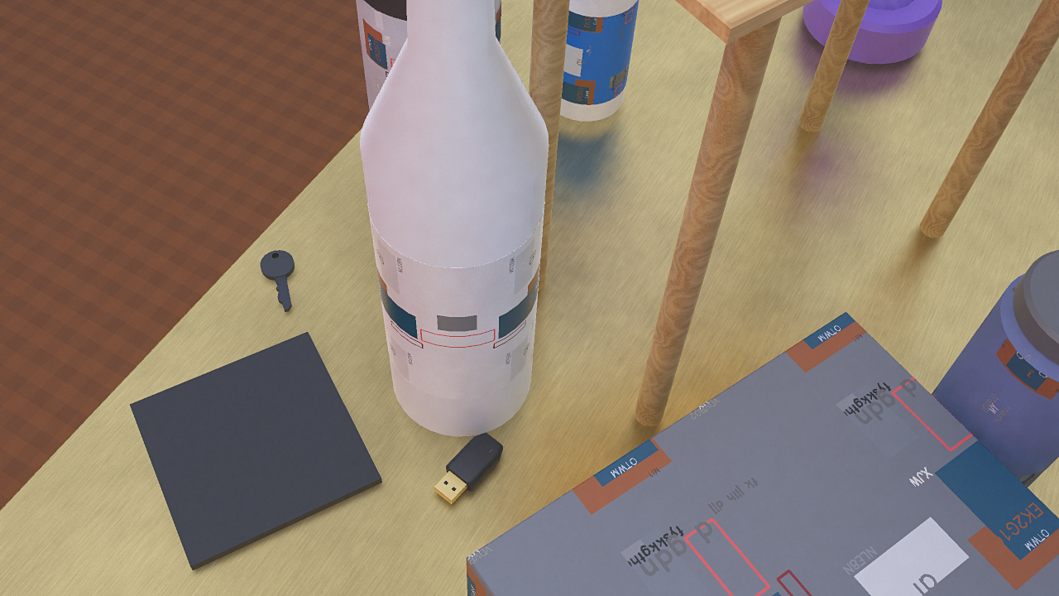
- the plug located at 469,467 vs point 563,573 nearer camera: point 563,573
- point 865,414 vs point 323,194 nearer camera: point 865,414
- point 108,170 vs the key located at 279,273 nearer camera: key located at 279,273
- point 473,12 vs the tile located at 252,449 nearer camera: point 473,12
